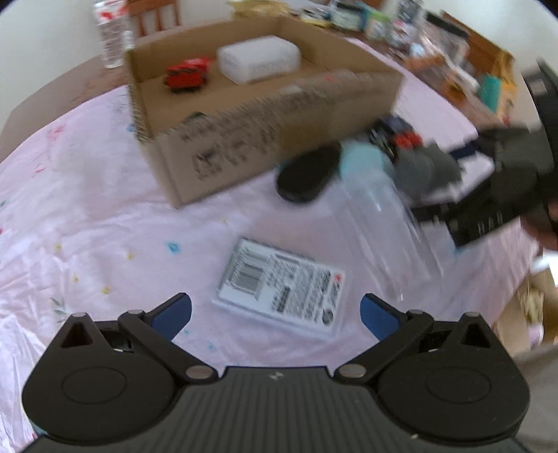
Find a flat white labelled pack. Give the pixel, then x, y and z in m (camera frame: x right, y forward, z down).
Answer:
(283,287), at (0.005, 0.168, 0.035)

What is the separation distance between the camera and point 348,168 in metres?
0.21

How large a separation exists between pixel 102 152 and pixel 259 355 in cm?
26.0

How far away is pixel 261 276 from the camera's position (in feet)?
0.56

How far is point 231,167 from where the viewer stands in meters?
0.19

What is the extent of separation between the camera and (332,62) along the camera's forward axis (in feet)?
0.93

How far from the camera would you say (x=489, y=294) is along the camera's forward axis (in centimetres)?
17.6

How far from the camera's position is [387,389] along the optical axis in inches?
1.96

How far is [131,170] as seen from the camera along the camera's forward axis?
220 millimetres

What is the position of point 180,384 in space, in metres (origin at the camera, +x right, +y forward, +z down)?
(-0.026, 0.058, 0.041)

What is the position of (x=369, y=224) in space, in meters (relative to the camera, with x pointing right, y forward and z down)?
(0.064, 0.170, -0.006)

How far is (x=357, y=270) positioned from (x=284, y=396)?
0.15 metres

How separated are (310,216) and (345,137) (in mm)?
98

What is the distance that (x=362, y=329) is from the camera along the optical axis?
0.17 metres

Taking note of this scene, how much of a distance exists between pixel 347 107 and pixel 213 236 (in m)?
0.16

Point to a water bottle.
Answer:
[112,35]

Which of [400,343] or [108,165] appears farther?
[108,165]

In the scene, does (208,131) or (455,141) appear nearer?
(208,131)

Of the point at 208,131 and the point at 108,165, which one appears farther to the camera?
the point at 108,165
